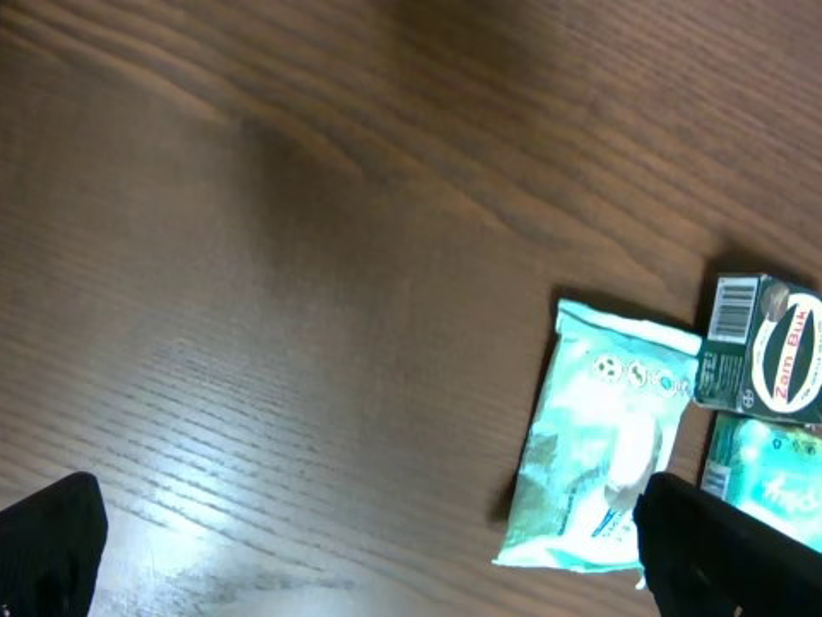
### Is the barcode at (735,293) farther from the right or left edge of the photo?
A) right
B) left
B

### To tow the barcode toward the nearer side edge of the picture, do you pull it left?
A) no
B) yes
A

